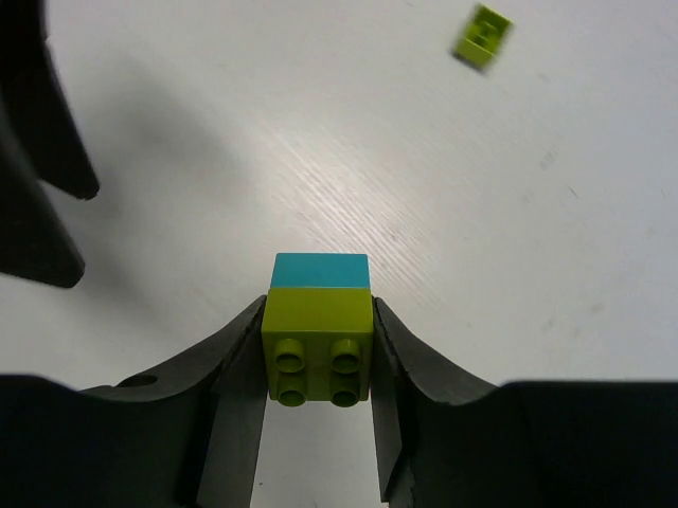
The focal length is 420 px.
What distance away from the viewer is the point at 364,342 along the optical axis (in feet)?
0.384

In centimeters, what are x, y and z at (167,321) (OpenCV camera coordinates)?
(-12.8, 4.6, 31.0)

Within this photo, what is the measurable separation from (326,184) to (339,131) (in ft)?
0.142

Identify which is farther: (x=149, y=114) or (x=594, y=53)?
(x=594, y=53)

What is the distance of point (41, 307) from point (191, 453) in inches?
12.17

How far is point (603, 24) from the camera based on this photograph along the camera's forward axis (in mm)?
344

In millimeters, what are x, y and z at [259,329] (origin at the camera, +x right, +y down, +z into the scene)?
(-22, 19, 116)

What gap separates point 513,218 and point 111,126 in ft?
1.051

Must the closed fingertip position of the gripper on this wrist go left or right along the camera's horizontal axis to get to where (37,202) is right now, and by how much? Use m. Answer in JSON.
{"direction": "left", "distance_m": 0.104}

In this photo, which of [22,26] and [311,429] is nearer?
[22,26]

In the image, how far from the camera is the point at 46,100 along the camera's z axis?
201mm

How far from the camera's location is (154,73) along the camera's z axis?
31.6 cm

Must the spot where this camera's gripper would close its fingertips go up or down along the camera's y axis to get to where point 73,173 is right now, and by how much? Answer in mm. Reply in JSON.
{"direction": "up", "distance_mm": 65}

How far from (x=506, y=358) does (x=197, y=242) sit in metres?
0.257

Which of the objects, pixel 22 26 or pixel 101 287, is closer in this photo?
pixel 22 26

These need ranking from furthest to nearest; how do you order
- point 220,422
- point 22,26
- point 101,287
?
point 101,287 → point 22,26 → point 220,422

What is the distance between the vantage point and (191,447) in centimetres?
6.5

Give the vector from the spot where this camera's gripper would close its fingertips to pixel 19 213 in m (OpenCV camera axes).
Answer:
(-0.110, -0.034, 0.000)

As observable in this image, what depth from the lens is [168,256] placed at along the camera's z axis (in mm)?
311

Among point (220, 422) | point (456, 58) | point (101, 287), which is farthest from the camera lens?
point (456, 58)

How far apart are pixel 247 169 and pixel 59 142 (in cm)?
12.9

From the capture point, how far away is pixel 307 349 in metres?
0.118

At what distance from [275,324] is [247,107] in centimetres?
25.1

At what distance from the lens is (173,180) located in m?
0.314

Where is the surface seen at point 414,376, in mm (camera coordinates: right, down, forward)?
(15, 23, 80)

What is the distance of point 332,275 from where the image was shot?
0.436 feet

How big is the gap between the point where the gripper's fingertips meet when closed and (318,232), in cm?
17.5
